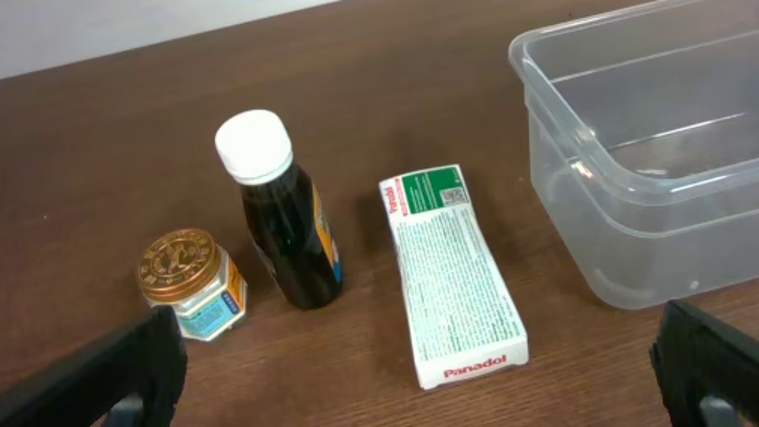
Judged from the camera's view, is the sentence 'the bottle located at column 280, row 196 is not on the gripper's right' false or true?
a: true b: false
a: true

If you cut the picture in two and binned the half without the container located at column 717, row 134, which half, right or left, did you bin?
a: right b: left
b: left

